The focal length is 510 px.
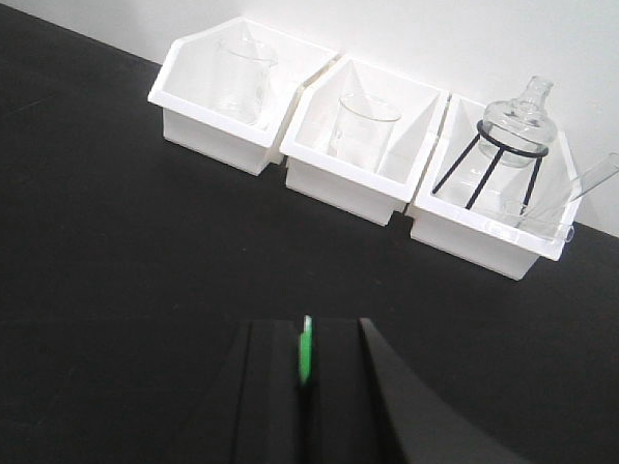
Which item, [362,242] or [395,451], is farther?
[362,242]

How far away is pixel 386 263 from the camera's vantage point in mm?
533

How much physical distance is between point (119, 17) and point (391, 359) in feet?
2.735

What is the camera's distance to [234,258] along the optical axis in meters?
0.479

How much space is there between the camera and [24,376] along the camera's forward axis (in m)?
0.334

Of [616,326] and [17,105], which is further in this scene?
[17,105]

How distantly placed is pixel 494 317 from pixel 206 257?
0.935 feet

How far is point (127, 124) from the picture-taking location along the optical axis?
2.054 ft

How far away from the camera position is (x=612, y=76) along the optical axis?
2.092ft

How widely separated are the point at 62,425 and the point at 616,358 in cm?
48.8

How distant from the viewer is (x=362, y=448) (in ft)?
0.274

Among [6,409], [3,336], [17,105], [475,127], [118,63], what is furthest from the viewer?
[118,63]

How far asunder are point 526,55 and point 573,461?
1.580 feet

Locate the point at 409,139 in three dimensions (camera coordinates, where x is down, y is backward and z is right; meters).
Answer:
(-0.126, -0.693, 0.135)

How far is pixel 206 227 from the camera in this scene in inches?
19.93

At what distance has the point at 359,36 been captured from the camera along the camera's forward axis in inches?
27.52

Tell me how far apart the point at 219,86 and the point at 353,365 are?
623 millimetres

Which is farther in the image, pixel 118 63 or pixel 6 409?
pixel 118 63

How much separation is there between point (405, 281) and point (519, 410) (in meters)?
0.154

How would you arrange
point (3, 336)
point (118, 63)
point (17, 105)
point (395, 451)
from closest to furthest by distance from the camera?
point (395, 451), point (3, 336), point (17, 105), point (118, 63)

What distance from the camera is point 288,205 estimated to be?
1.881ft

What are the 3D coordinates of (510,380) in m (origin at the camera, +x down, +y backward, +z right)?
(0.127, -0.444, 0.171)

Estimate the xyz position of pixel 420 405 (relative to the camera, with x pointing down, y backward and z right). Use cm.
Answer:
(2.8, -8.4, 1.8)
